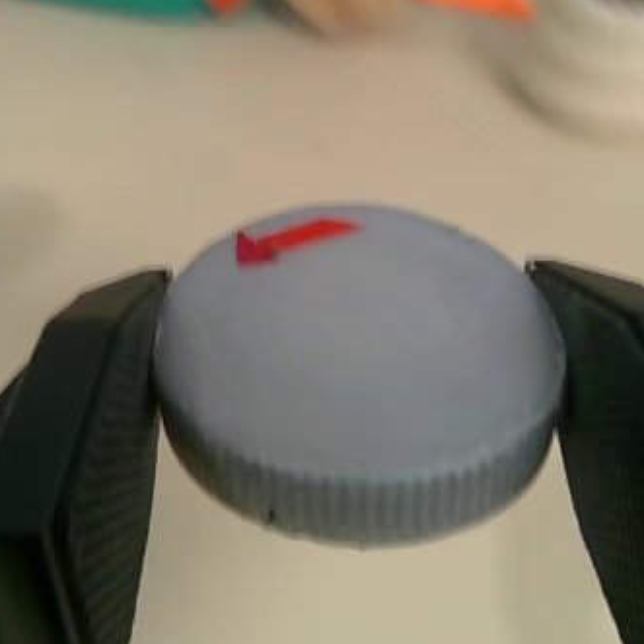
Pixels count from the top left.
Looking at the picture, what's the actual width of the lid at (357, 368)? Measure in cm. Leave out the unit. 4.6
What distance is the lid at (357, 368) from the camera at? Measure in cm. Leave out the unit. 8.4
